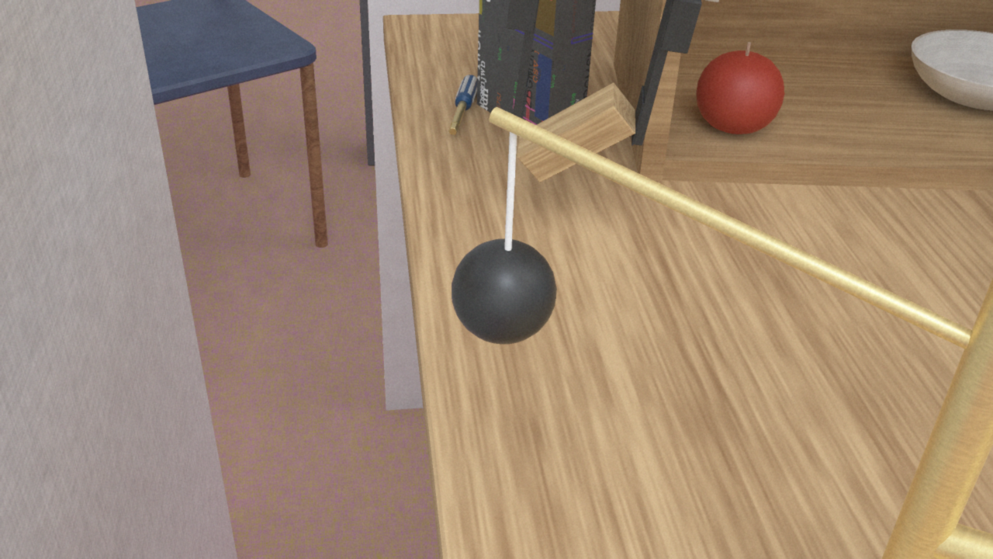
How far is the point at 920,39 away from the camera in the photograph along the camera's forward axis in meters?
0.86

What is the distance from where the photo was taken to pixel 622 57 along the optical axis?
2.829 feet

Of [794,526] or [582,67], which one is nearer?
[794,526]

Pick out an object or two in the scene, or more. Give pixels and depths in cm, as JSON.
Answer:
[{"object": "block", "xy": [582, 128], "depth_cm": 61.1}]

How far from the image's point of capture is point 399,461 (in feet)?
5.52

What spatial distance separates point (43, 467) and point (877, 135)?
0.66 m

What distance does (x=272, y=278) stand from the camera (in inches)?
82.83

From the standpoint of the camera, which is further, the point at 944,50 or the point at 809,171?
the point at 944,50

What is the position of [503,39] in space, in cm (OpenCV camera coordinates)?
(0.5, -19.0, 78.2)

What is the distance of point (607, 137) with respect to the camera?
614 mm

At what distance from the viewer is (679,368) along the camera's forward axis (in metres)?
0.57

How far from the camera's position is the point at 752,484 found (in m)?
0.50

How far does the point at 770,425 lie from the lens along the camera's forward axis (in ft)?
1.75

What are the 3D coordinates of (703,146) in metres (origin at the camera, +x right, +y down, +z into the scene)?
(0.158, -0.102, 0.758)

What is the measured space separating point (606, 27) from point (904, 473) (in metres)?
0.61

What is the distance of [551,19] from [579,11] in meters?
0.03

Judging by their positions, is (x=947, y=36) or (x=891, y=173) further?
(x=947, y=36)

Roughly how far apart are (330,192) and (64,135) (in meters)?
1.68
